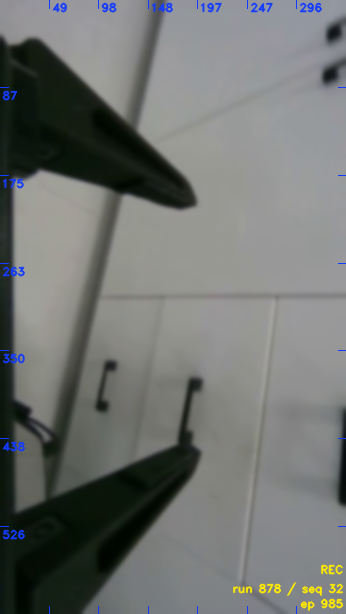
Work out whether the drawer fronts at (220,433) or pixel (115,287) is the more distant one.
pixel (115,287)
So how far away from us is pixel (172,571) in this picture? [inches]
17.3
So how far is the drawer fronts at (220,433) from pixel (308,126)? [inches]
18.0
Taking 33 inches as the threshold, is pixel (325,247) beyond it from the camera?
no
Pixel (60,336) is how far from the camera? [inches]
27.5
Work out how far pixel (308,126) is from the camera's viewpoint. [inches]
17.7
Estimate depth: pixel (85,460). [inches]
23.7
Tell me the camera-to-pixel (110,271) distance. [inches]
26.3
